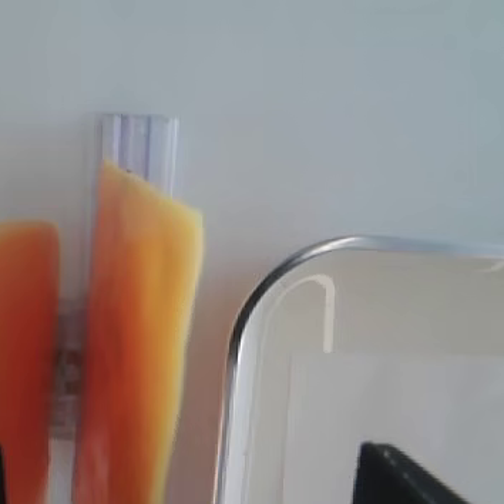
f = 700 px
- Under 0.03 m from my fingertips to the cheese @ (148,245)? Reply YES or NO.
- NO
